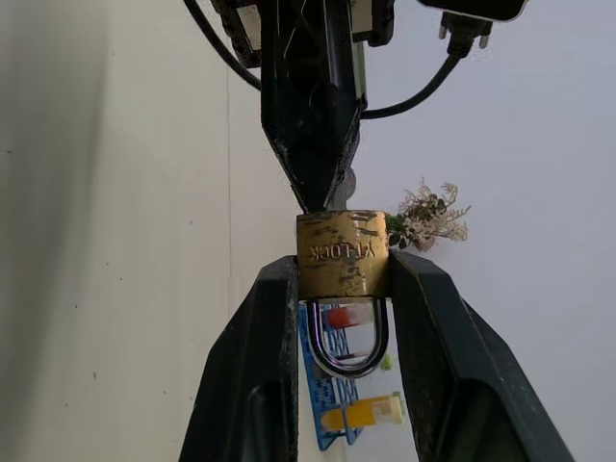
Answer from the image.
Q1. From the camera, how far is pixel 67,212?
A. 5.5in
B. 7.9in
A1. B

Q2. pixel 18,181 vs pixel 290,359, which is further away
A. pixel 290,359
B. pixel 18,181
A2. B

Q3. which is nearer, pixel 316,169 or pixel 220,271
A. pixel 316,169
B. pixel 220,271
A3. A

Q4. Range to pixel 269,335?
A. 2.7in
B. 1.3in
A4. A

